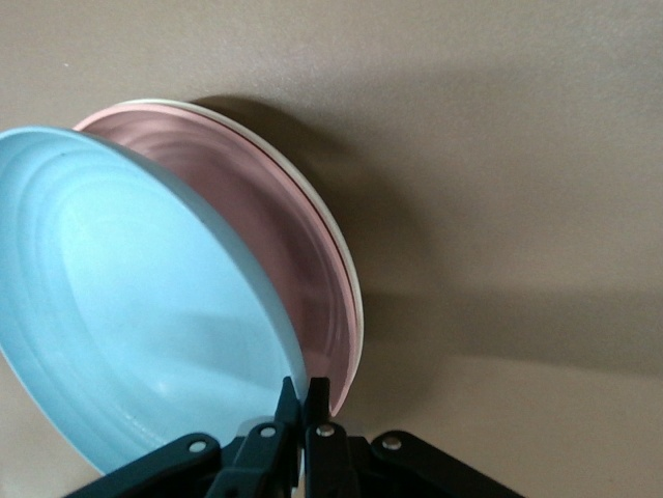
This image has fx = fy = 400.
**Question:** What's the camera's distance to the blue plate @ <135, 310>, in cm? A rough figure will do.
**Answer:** 21

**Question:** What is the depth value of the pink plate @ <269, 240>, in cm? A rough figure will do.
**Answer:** 20

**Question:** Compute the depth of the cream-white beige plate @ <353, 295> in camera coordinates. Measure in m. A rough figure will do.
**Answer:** 0.18

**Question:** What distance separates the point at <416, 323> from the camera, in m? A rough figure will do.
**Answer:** 0.21

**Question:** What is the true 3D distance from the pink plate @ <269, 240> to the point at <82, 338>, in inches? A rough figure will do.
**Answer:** 5

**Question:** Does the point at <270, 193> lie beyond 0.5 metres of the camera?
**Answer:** no

